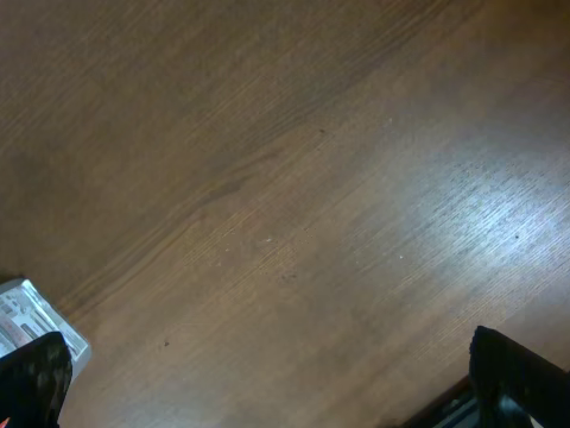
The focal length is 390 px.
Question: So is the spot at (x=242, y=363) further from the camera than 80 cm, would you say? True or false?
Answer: false

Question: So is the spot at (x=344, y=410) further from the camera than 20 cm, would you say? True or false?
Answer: true

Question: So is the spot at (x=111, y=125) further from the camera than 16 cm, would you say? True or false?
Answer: true

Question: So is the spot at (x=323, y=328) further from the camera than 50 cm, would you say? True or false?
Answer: false

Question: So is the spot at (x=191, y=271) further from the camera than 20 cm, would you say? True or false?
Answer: true

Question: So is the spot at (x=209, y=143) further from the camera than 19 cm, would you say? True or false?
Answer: true

